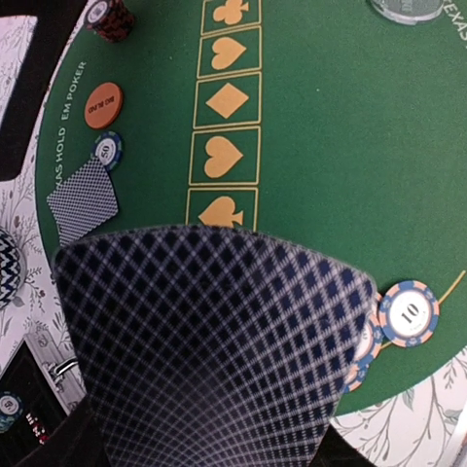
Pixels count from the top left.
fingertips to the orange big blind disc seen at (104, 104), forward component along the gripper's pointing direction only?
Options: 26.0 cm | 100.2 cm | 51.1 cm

26.0 cm

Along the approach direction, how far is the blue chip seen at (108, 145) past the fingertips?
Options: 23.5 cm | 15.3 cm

23.5 cm

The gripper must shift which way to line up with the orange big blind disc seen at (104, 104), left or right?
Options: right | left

left

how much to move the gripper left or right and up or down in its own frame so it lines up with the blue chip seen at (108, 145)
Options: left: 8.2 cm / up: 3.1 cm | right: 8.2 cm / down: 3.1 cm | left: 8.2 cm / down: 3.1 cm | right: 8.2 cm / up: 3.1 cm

left: 8.2 cm / up: 3.1 cm

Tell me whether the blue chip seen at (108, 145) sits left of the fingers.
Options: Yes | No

Yes

